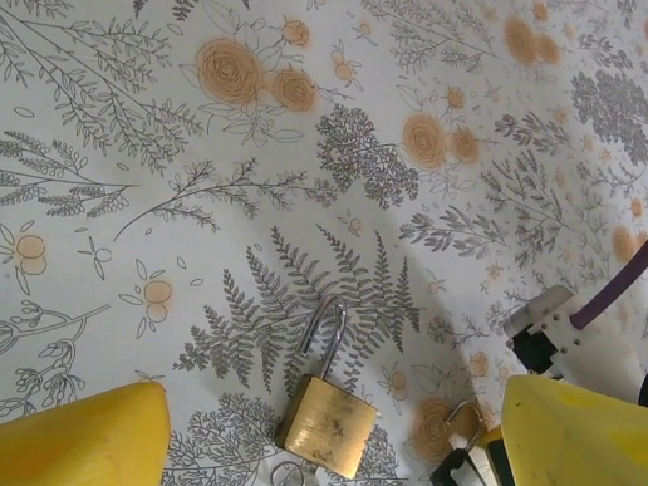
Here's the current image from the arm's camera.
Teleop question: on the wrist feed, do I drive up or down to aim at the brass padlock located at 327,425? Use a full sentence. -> From the wrist cam's viewpoint, getting the tool on the brass padlock located at 327,425 means going down.
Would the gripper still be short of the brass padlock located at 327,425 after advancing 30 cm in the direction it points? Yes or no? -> no
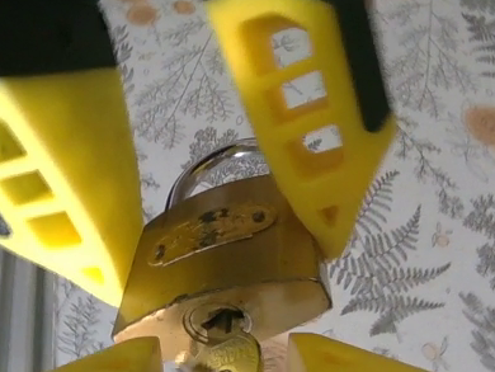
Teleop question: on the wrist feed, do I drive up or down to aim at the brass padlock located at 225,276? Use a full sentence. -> From the wrist cam's viewpoint, getting the tool on the brass padlock located at 225,276 means going up.
